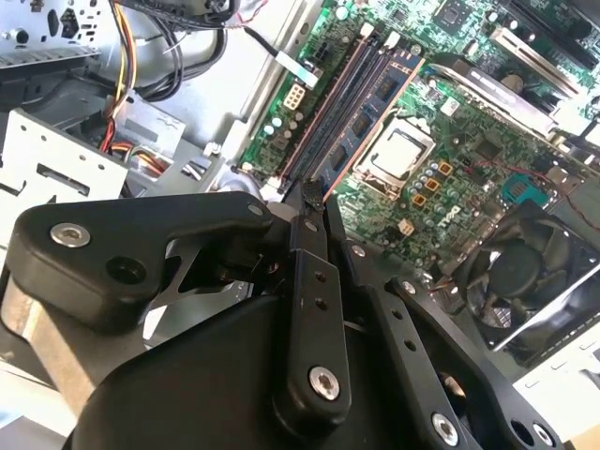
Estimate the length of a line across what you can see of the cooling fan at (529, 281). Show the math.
Actual span ≈ 9.1 cm
Opposite edges: (477, 324), (580, 241)
Apparent span = √((580 − 477)² + (324 − 241)²) = 132 px
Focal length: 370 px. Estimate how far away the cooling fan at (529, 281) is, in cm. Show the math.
Distance = focal length × actual span ÷ apparent span = 370 × 9.1 ÷ 132 = 25.5 cm
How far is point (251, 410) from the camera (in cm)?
6.0
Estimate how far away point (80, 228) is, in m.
0.073
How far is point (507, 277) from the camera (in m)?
0.280
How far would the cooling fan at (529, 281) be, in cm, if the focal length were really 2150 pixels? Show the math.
Distance = focal length × actual span ÷ apparent span = 2150 × 9.1 ÷ 132 = 148.2 cm
